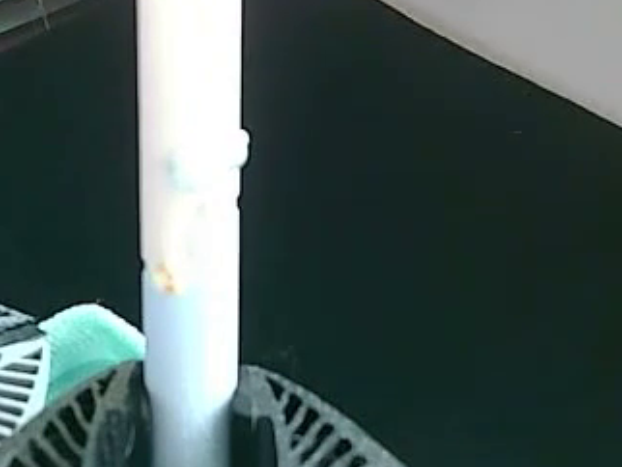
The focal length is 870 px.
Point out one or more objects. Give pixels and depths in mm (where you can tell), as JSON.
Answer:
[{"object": "white pen", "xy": [190, 80], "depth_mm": 110}, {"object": "teal pouch", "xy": [91, 332]}]

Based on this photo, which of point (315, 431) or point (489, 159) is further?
point (489, 159)

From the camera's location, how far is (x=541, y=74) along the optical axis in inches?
23.11

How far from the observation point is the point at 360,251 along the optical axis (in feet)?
1.542

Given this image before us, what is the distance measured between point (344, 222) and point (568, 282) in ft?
0.397

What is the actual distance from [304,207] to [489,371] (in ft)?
0.474

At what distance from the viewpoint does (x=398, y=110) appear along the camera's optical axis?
0.556 metres

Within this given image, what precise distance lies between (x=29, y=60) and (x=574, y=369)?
0.419 metres

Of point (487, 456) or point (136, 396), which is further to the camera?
point (487, 456)

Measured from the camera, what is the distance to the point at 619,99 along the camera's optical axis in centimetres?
55.6

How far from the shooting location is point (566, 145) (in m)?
0.526

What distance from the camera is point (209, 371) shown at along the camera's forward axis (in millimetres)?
124

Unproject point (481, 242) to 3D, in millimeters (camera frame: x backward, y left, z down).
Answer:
(-472, -91, 5)

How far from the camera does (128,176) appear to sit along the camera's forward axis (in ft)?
1.723

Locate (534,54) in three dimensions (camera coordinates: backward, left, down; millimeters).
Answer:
(-593, -147, -118)

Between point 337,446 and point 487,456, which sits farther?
point 487,456

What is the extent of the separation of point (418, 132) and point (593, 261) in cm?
13.7

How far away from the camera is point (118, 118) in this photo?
0.563 meters
